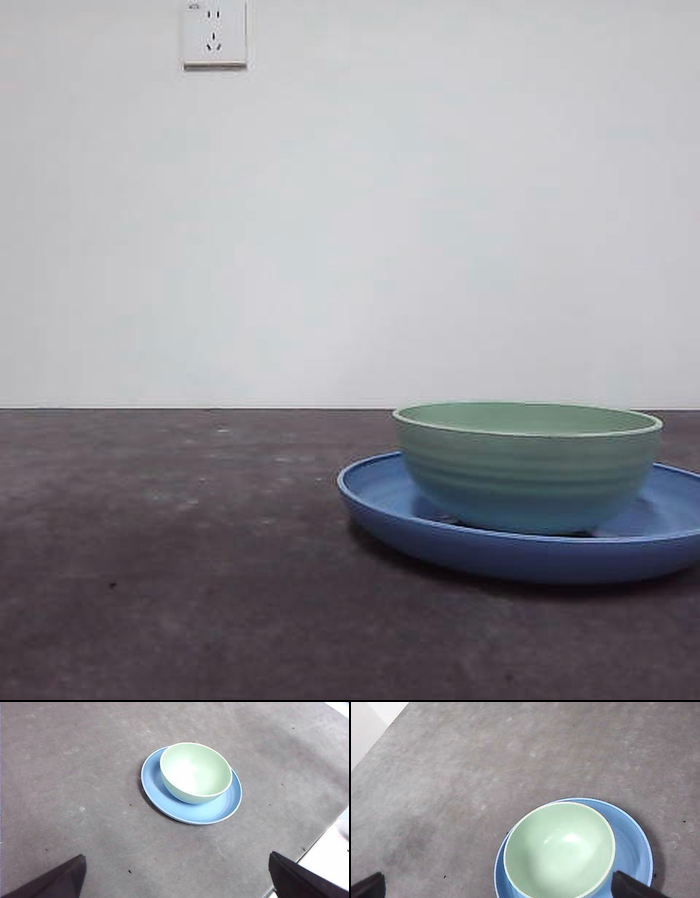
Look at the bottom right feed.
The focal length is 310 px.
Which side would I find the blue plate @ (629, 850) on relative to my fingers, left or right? Right
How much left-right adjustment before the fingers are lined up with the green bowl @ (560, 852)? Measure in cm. Right by 8.6 centimeters
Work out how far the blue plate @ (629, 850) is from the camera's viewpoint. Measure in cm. 38.2 centimeters
